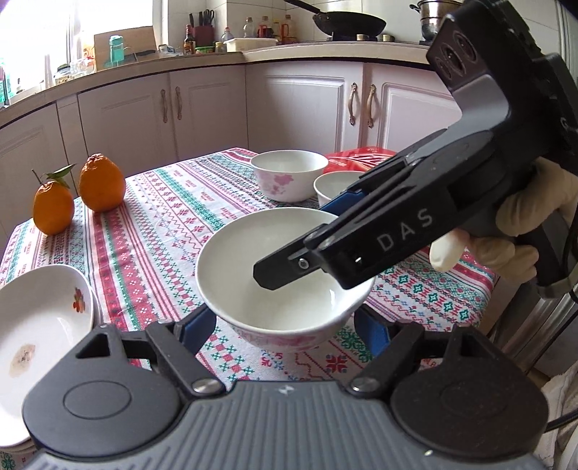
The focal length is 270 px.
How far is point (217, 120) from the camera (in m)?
1.103
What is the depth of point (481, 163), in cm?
7.1
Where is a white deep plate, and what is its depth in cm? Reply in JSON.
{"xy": [61, 291], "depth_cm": 17.8}
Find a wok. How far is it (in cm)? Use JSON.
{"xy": [344, 23], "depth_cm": 75.9}
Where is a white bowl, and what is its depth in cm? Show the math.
Position in the image: (285, 175)
Edge pixels: (255, 176), (318, 176)
Size in pixels = 318 − 255 = 63 px
Real size ≈ 8.3 cm
Depth = focal length × real size ÷ size in pixels = 270 × 8.3 ÷ 63 = 35.6 cm
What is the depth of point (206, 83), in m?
0.971
